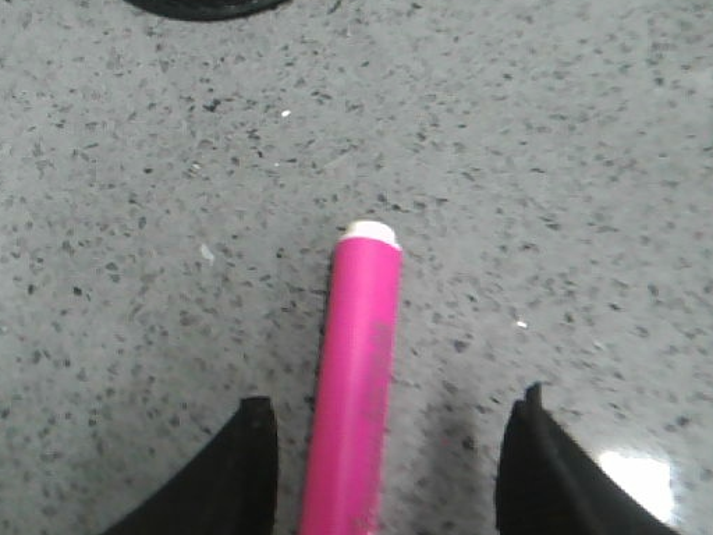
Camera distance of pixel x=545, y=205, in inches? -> 6.6 inches
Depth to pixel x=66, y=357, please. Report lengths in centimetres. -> 16.8 centimetres
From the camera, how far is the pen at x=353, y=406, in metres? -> 0.144 metres
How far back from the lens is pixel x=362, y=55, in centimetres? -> 18.8 centimetres
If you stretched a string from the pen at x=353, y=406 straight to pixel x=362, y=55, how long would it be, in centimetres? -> 9.7 centimetres
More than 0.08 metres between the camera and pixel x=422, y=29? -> yes
